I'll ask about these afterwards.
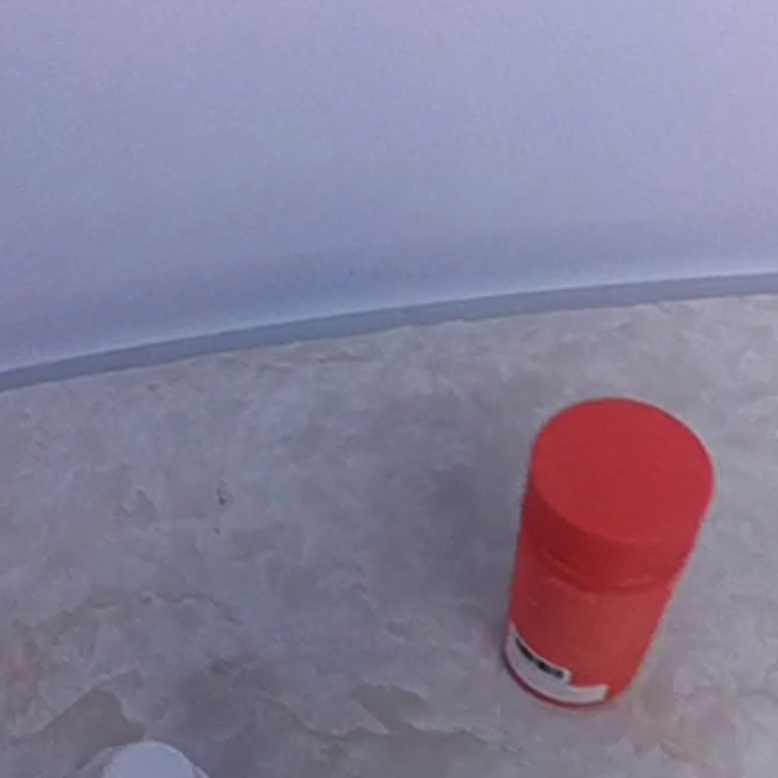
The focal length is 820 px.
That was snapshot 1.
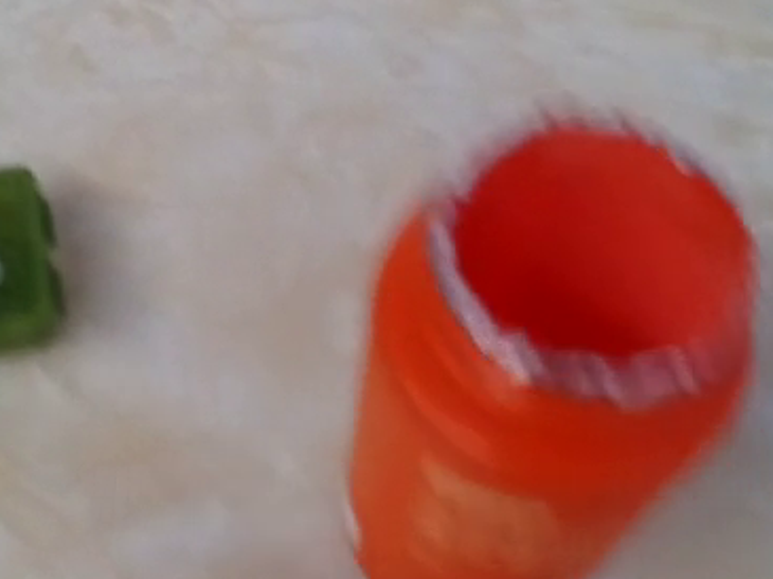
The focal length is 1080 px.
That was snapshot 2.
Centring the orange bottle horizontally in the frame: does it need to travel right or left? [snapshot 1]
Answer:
left
